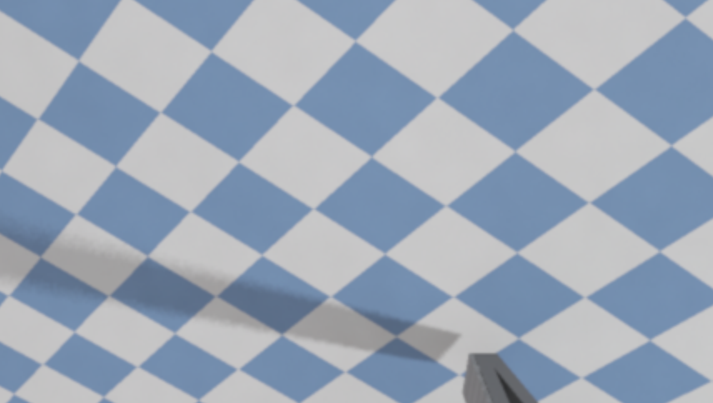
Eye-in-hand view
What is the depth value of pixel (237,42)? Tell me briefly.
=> I'd say 107mm.
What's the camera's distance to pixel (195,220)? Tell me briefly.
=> Estimated at 128mm.
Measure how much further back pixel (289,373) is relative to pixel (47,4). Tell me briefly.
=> That's about 44mm.
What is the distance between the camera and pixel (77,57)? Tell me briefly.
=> It's roughly 110mm from the lens.
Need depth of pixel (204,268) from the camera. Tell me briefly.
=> Depth: 134mm.
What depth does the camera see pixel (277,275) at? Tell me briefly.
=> Close to 134mm.
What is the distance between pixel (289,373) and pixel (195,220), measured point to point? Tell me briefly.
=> Approximately 34mm.
